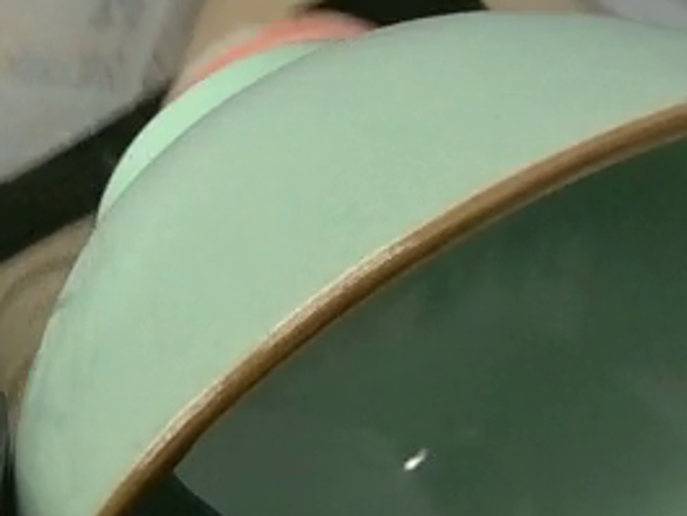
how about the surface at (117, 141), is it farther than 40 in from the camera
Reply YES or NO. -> NO
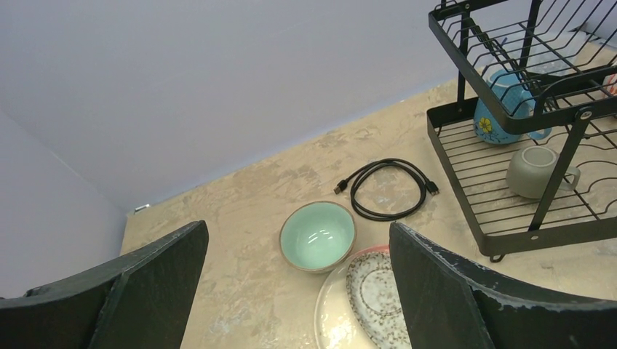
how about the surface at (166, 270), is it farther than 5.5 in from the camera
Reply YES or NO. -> NO
